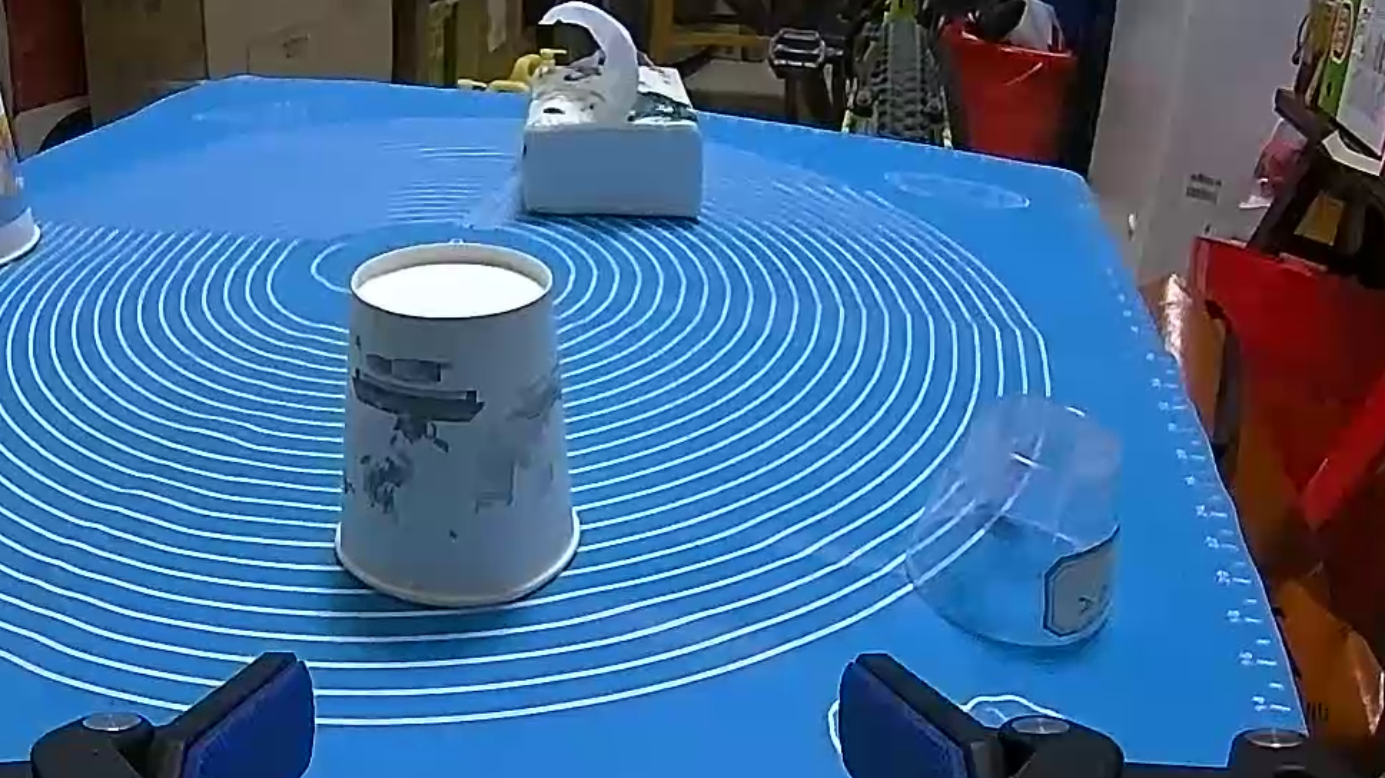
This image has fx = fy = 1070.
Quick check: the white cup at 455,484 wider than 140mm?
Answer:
nope
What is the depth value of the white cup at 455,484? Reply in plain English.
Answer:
In camera coordinates, the white cup at 455,484 has a depth of 270mm.
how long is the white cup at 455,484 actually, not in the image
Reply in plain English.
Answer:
At full length, the white cup at 455,484 measures close to 98mm.
